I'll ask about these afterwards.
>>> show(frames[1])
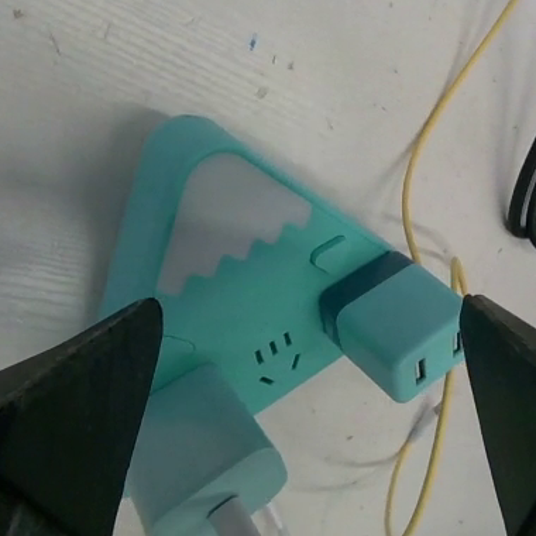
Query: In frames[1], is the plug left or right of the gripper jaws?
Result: Right
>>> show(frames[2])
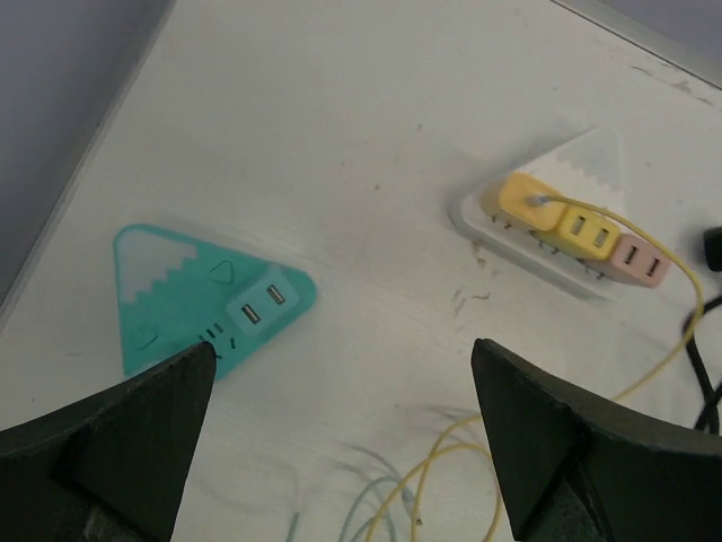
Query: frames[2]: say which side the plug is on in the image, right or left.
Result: Right
